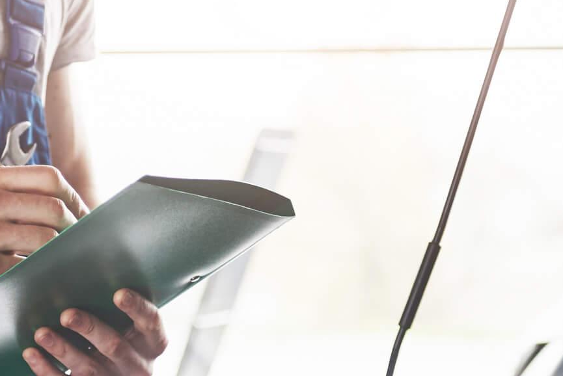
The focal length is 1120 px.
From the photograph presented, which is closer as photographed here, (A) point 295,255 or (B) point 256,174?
(B) point 256,174

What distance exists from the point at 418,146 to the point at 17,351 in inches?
359

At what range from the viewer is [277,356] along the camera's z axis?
1010cm

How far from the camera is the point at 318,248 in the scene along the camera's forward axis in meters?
10.3

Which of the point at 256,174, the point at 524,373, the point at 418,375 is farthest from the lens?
the point at 418,375

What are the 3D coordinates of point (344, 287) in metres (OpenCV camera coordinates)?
(0.57, 0.91, 10.19)

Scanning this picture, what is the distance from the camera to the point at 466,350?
920 centimetres

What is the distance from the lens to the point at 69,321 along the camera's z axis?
967 millimetres

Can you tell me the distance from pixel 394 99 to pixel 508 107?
3171mm

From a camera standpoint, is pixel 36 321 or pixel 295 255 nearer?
pixel 36 321

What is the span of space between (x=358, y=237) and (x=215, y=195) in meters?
9.44

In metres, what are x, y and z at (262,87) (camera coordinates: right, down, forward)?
(-0.11, -0.57, 6.39)

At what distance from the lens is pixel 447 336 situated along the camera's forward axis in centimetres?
947

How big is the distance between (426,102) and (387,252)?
1.42m

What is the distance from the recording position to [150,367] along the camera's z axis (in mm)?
1123

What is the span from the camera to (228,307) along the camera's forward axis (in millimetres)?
3253

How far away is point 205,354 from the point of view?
10.7 feet

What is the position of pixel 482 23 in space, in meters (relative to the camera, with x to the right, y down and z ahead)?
(0.87, -0.72, 4.92)

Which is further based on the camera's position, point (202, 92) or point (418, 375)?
point (418, 375)

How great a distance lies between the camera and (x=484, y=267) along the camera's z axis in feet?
32.6

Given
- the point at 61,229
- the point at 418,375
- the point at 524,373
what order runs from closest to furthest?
the point at 61,229, the point at 524,373, the point at 418,375

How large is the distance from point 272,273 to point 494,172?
2186 millimetres

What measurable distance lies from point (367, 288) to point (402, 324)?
9253 millimetres
